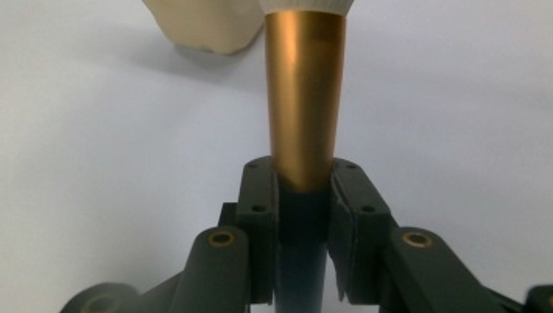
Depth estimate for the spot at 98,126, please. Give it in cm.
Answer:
~25.7cm
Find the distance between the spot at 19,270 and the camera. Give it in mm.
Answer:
~211mm
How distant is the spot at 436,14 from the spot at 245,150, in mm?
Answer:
~165mm
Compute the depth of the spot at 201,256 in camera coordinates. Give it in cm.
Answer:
~6.4cm
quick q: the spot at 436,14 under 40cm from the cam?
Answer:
yes
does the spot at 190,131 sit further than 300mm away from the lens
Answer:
no
